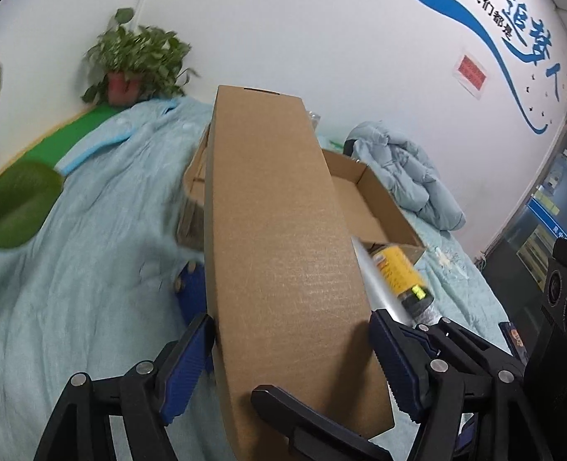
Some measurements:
I want to know how far the pale blue bedspread at pixel x=85, y=268 is from pixel x=376, y=161. Round it. Answer: 83 centimetres
Please tell me the depth of pixel x=456, y=290 as seen from the camera. Round it. Answer: 53 centimetres
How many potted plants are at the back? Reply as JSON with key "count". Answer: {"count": 1}
Could you estimate how much farther pixel x=483, y=181 is from the camera than pixel x=376, y=161? Round it. Answer: 76 centimetres
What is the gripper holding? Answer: A brown cardboard box.
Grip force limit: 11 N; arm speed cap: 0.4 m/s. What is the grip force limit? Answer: The grip force limit is 11 N.
Which is closer to where the photo was taken from, pixel x=497, y=158 or the pale blue bedspread at pixel x=85, y=268? Answer: The pale blue bedspread at pixel x=85, y=268
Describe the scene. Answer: A black gripper is in front of a surface covered with a wrinkled pale blue cloth, with a tall brown cardboard box close to the camera. Behind it are an open cardboard box, a yellow and black item and a bundle of grey-blue fabric. A potted plant stands at the back near a white wall with blue markings and writing.
